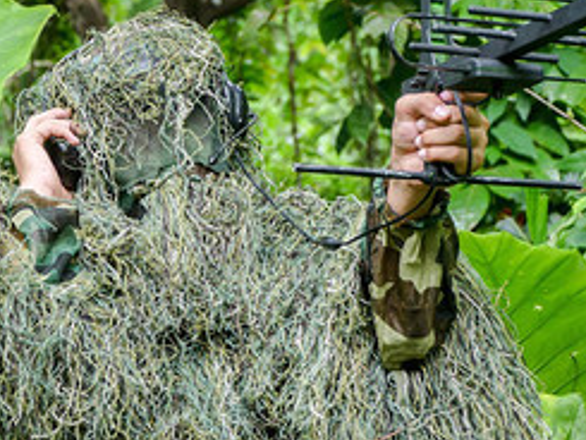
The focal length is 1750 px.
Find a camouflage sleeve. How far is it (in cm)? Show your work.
Pixel: (412, 280)
Endpoints: (407, 367), (438, 192)
Span in pixels = √((438 − 407)² + (367 − 192)²) = 178 px
True span ≈ 19.7 cm
Distance = focal length × true span ÷ span in pixels = 1750 × 19.7 ÷ 178 = 193.7 cm
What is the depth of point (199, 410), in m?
1.961
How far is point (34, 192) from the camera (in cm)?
205.6
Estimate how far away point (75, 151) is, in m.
2.141
